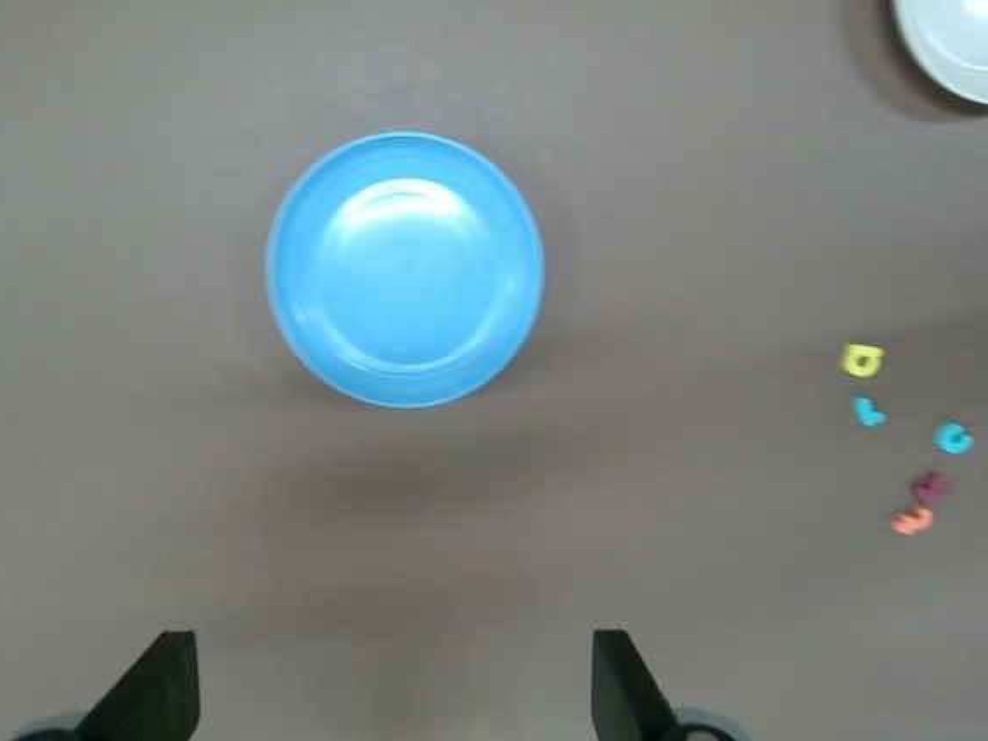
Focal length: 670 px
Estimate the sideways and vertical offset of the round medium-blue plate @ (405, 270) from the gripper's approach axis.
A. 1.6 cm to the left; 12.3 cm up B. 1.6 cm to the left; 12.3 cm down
A.
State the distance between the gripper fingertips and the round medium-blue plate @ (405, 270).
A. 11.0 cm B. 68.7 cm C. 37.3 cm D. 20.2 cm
C.
